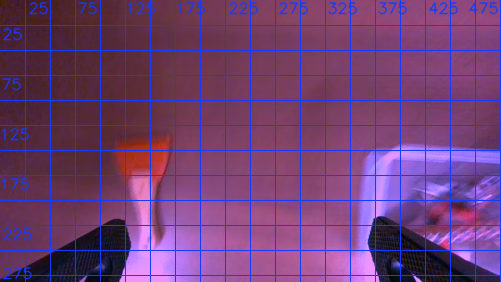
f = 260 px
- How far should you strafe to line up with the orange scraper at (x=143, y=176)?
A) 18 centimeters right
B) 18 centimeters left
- B) 18 centimeters left
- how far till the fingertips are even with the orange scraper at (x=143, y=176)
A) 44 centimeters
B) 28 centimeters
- B) 28 centimeters
